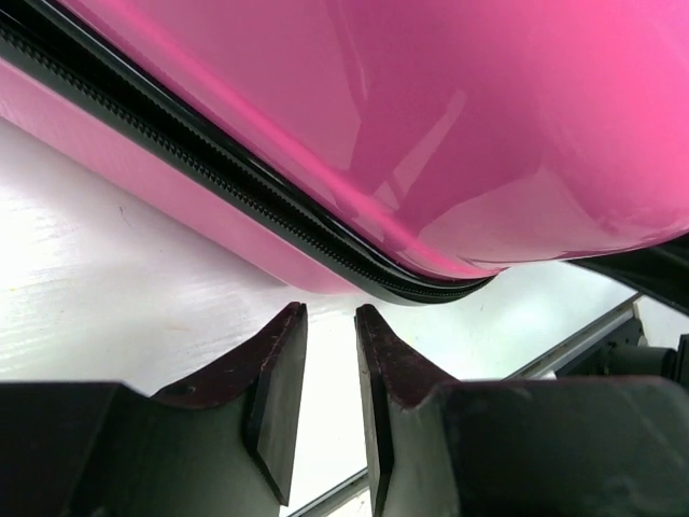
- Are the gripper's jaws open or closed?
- The gripper's jaws are open, with a visible gap between their tips.
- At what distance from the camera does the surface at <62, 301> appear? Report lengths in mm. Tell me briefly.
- Estimated at 183 millimetres.
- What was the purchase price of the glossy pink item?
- The purchase price of the glossy pink item cannot be determined from the photo.
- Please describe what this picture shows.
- The picture shows a glossy pink hard-shelled case with black trim resting on a white surface, with the two dark jaws of a gripper in the foreground.
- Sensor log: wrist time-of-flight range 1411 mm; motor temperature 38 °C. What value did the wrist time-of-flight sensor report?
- The wrist time-of-flight sensor reported 1411 mm.
